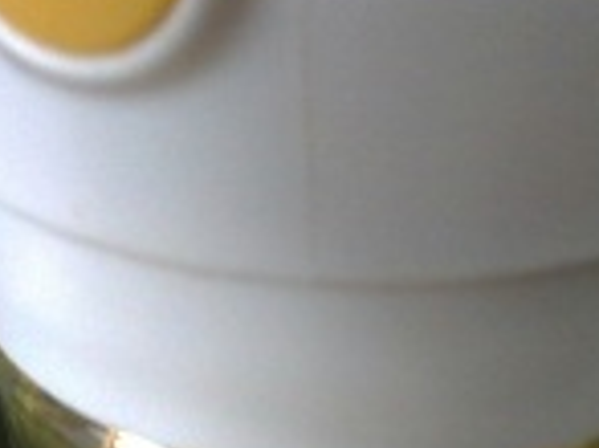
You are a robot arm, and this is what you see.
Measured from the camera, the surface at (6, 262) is 6 centimetres away.
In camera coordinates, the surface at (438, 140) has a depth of 5 centimetres.
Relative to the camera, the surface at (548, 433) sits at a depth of 6 centimetres.
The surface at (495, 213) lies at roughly 5 centimetres from the camera.
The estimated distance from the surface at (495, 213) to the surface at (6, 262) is 3 centimetres.
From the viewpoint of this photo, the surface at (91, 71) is 5 centimetres away.
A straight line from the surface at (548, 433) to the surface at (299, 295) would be 2 centimetres long.
